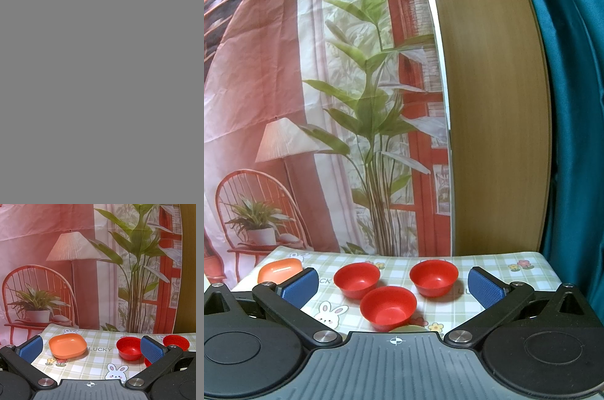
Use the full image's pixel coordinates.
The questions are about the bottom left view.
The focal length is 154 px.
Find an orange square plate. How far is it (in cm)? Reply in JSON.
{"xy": [67, 348], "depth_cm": 60.4}
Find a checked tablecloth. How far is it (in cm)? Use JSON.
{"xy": [94, 367], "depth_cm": 50.6}
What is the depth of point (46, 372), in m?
0.473
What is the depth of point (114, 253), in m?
0.624
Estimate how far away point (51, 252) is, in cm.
64.0
